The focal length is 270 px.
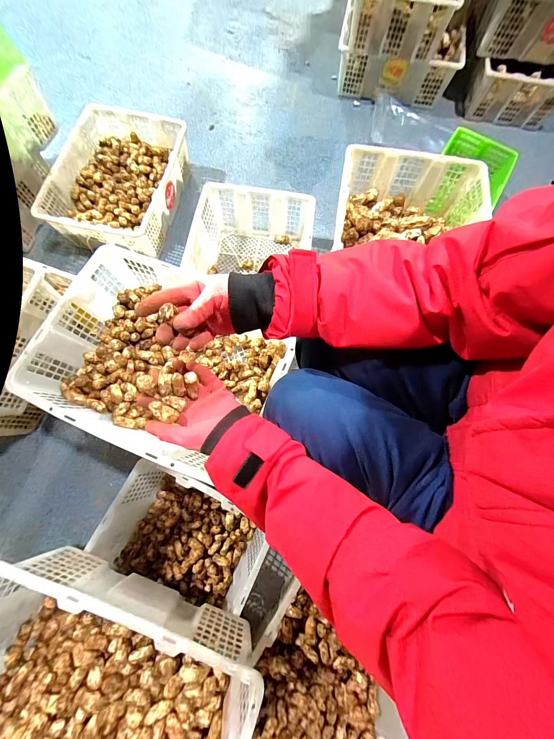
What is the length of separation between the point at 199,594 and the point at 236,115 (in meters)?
1.620

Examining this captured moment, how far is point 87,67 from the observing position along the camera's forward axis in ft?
3.886

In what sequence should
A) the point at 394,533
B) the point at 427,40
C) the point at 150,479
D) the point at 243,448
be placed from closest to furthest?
the point at 394,533 → the point at 243,448 → the point at 150,479 → the point at 427,40

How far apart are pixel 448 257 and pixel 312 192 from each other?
0.941 m

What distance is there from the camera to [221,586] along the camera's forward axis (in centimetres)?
67.7

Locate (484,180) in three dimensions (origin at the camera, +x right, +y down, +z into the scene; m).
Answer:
(0.510, -0.464, 0.672)

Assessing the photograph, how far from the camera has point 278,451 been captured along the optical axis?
32.5 cm

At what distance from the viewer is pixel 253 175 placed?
3.472 feet

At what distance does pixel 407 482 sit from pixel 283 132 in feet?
4.388

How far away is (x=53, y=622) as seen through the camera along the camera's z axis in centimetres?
52.8

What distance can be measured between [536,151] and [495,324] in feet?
4.969

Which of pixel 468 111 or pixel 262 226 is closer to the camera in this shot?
pixel 262 226

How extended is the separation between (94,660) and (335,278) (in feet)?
2.479

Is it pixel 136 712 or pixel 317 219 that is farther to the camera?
pixel 317 219

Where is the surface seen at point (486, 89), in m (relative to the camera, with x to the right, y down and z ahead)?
(0.781, -1.045, 1.022)

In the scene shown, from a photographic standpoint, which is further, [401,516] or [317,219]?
[317,219]

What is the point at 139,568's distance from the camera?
2.258 feet

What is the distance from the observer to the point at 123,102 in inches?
44.02

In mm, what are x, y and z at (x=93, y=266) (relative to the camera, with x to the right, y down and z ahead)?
(-397, -222, 591)

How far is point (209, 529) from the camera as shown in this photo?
2.295ft

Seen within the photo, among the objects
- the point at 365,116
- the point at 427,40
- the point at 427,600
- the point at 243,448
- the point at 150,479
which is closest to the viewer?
the point at 427,600

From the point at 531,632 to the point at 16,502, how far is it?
41.70 inches

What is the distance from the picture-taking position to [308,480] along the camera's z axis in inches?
12.17
